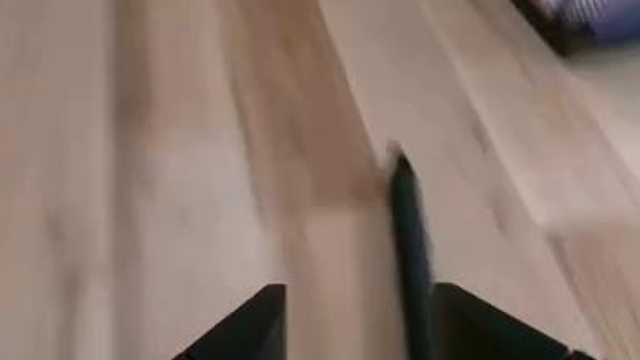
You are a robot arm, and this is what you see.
Does the robot need to move its hand up or down, as its camera sees things, to point at the pen seen at column 414, row 350? -> down
How much more forward travel do the fingers need to be level with the pen seen at column 414, row 350? Measure in inches. Just the number. -> 1.1
lateral delta fingertips to the pen seen at column 414, row 350
Measure in inches. Just the number. Count right as positive. -> +0.6
